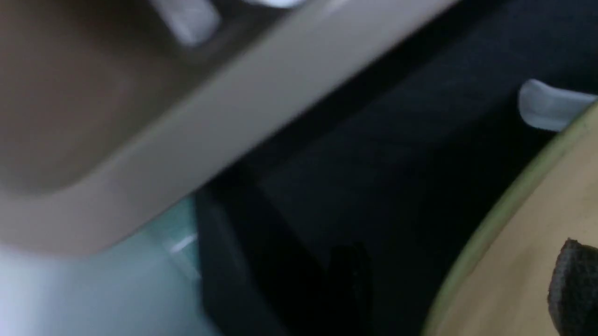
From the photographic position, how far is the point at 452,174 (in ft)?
0.491

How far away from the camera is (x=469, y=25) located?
135mm

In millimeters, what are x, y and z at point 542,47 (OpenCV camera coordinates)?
(77, -40, 135)

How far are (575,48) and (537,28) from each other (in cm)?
1.4

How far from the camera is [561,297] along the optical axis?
0.100m

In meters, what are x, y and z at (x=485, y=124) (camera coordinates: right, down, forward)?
(0.062, -0.016, 0.143)

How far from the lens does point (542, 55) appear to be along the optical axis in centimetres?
13.5

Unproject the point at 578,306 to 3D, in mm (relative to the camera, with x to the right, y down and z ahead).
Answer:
(62, 30, 94)

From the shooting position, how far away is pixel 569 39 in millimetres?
133

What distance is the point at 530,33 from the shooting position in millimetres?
134

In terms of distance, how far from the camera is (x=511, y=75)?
5.45 inches

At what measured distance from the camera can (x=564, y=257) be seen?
4.18 inches

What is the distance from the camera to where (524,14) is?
5.23 inches
